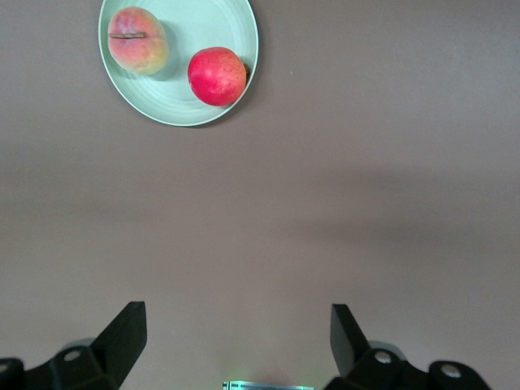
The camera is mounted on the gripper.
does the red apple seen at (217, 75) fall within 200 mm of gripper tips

no

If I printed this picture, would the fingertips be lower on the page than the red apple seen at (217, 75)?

yes

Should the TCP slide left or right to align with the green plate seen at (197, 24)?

left

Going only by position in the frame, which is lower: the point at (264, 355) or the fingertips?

the point at (264, 355)

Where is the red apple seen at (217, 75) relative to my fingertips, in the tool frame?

left: 46 mm / up: 190 mm / forward: 276 mm

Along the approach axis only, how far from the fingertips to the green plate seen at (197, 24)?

328 mm

